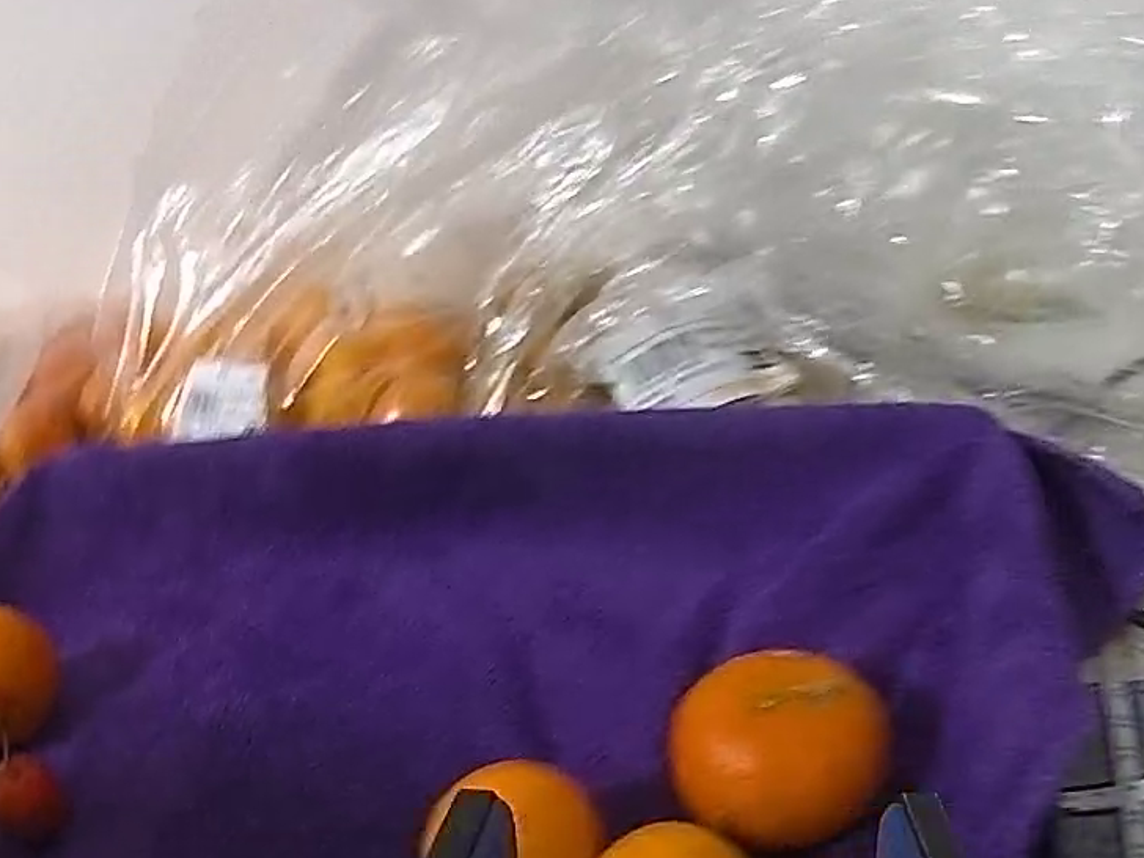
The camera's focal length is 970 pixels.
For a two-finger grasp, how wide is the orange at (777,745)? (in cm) 4.3 cm
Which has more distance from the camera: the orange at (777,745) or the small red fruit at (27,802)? the small red fruit
